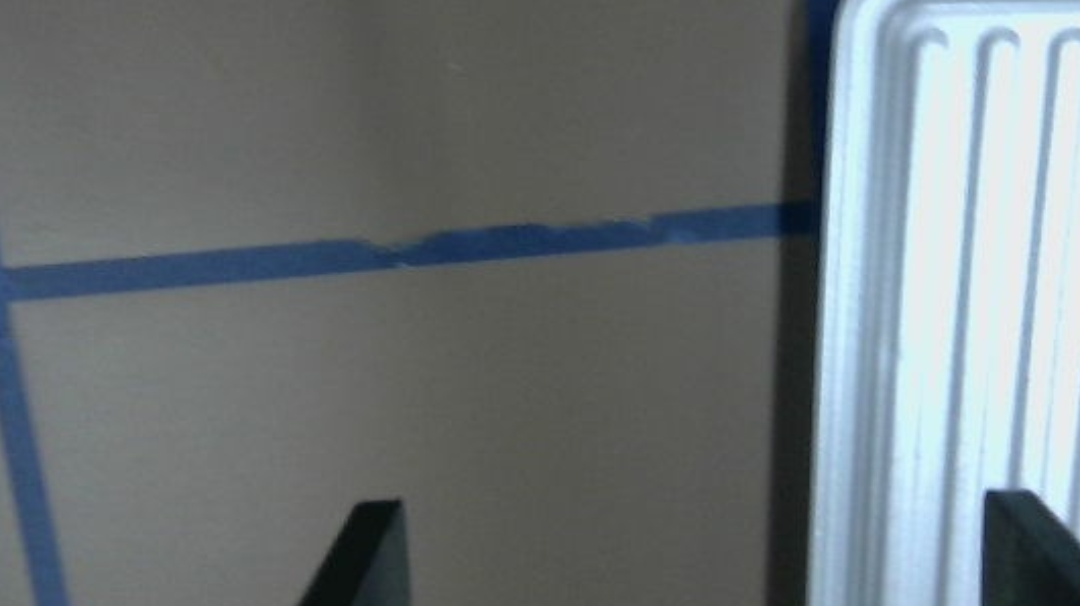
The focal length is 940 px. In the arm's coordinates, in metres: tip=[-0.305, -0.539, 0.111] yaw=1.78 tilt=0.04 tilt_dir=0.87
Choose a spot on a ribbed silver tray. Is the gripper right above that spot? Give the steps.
Ribbed silver tray: at (1046, 226)
Spot straight below the gripper: (652, 332)
Gap right in the picture ≈ 0.114 m
Gap up in the picture ≈ 0.029 m
Picture right, in the arm's axes = (cos(yaw), sin(yaw)) = (cos(1.78), sin(1.78)) = (-0.208, 0.978)
Picture up, in the arm's axes = (-sin(yaw), cos(yaw)) = (-0.978, -0.208)
Move = gap right × picture right + gap up × picture up = 0.114 × (-0.208, 0.978) + 0.029 × (-0.978, -0.208) = (-0.052, 0.105) m
Target = tip + move = (-0.305, -0.539) + (-0.052, 0.105) = (-0.357, -0.434) m
Distance to move = √((-0.052)² + 0.105²) = 0.117 m
Lined up (within 0.02 m)? 0.117 ≥ 0.02, so no
